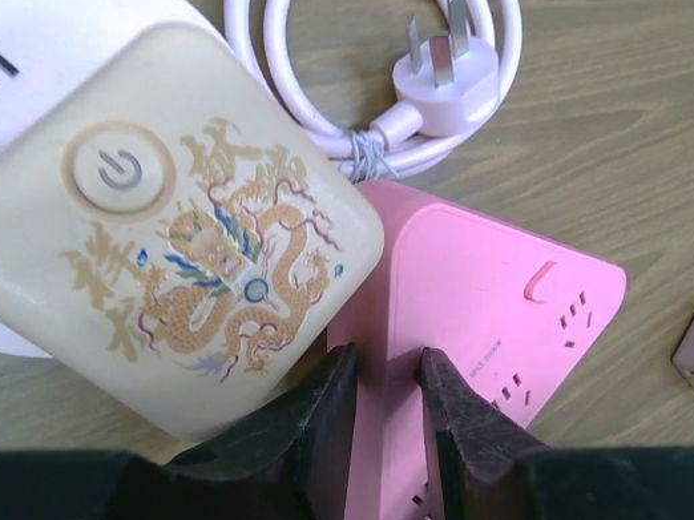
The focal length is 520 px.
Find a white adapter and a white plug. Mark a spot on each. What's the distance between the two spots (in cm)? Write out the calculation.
White adapter: pixel (52, 27), depth ~ 12.0 cm
White plug: pixel (448, 76), depth ~ 16.9 cm
Difference in the image plane ~ 9.6 cm
Depth difference = 16.9 - 12.0 = 4.9 cm
Straight-line distance = sqrt(difference in the image plane**2 + depth difference**2) = sqrt(9.6**2 + 4.9**2) = 10.8 cm
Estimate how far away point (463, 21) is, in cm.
17.3
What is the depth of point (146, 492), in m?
0.041
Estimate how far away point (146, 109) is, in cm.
8.0
